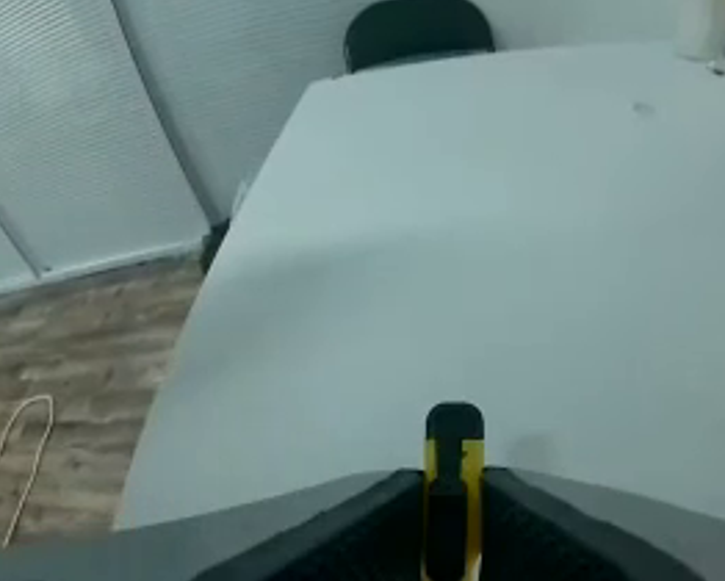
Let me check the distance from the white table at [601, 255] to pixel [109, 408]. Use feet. 4.9 feet
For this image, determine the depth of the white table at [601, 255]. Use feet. 0.7 feet
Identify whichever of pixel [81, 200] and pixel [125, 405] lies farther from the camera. pixel [81, 200]
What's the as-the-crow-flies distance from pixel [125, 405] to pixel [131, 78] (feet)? 3.6 feet
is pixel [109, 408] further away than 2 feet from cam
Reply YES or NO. YES
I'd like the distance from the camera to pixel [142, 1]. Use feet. 3.9 feet
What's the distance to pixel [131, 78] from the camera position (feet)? 4.5 feet
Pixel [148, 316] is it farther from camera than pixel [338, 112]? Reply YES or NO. YES
